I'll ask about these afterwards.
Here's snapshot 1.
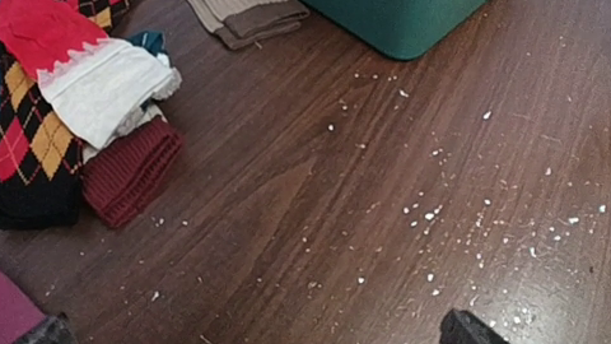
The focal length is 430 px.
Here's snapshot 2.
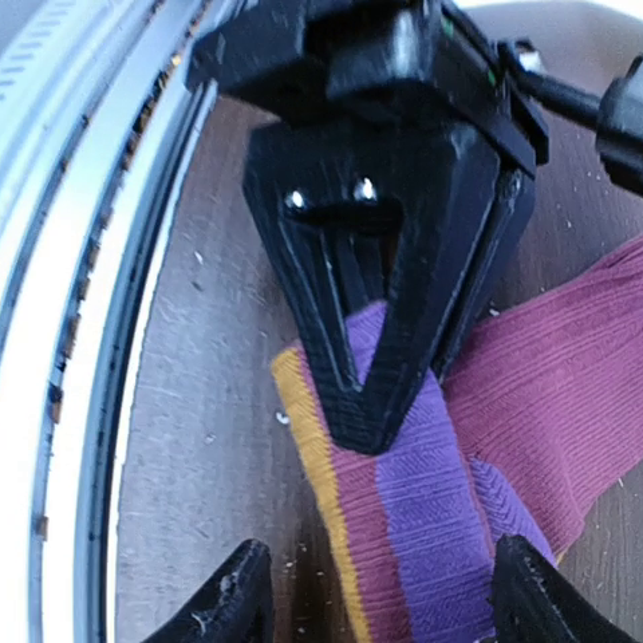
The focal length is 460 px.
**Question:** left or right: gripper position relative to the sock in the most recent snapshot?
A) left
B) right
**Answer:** A

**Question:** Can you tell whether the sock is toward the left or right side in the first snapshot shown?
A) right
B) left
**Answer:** B

